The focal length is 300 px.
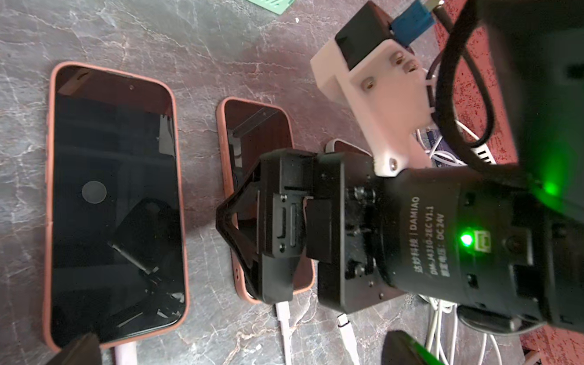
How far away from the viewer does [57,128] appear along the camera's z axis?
14.2cm

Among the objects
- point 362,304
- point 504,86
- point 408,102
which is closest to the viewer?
point 504,86

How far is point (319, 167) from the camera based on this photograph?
144 mm

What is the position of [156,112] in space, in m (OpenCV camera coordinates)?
(-0.091, -0.044, 0.186)

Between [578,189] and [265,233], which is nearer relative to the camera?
[578,189]

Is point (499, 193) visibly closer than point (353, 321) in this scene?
Yes

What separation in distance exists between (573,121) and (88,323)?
7.41 inches

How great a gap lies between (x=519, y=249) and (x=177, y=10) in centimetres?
25.8

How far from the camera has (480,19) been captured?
81 millimetres

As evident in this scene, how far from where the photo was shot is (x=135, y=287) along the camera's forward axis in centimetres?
15.3

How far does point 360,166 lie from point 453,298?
6.1cm

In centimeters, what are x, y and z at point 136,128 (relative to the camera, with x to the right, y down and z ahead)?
(-9.9, -3.2, 17.3)

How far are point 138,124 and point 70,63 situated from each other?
0.049 metres

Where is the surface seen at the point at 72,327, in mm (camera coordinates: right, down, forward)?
(-107, 67, 129)

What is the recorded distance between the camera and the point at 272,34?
1.027ft

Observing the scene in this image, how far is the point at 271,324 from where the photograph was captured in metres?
0.222

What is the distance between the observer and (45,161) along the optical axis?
5.55 inches

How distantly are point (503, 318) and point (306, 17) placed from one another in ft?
1.125

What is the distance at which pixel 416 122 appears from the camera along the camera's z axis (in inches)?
6.75

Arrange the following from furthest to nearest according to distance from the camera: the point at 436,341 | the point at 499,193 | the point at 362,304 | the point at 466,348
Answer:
the point at 466,348
the point at 436,341
the point at 362,304
the point at 499,193

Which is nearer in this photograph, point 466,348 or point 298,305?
point 298,305

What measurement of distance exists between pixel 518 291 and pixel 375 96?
10.4 centimetres

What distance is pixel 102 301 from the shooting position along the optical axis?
0.460 ft
